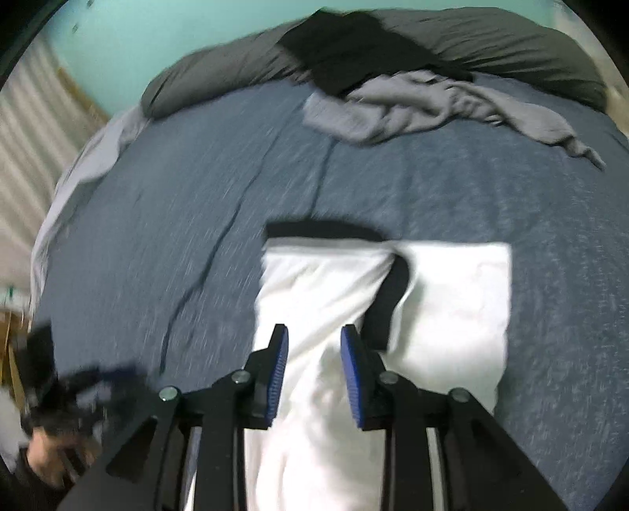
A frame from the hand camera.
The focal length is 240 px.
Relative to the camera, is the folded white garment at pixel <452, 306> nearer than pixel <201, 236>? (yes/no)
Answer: yes
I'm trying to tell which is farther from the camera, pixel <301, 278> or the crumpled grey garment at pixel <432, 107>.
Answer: crumpled grey garment at pixel <432, 107>
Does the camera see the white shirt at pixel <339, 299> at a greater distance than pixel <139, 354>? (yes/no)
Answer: no
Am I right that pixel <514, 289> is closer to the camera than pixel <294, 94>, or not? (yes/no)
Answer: yes
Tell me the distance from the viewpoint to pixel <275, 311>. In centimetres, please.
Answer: 20.8
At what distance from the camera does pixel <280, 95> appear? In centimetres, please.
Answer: 50.0
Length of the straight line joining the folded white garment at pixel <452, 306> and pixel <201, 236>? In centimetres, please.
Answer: 31.6
